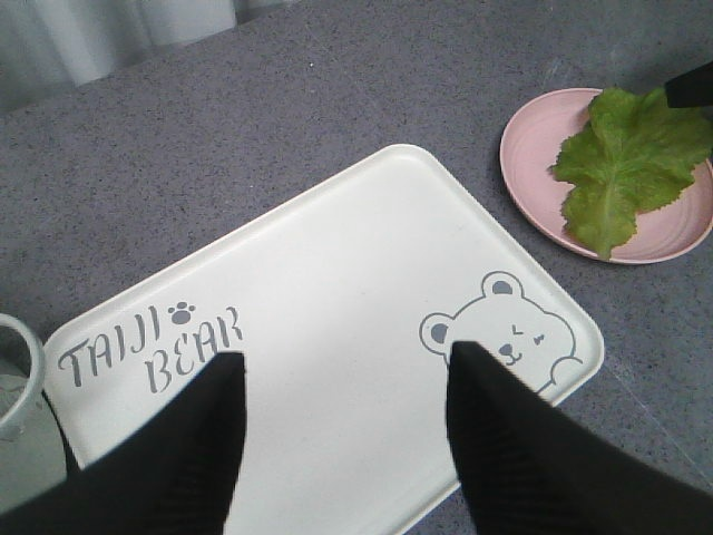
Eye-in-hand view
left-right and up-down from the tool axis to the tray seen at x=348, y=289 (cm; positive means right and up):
0.9, -12.9
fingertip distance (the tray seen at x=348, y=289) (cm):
33.3
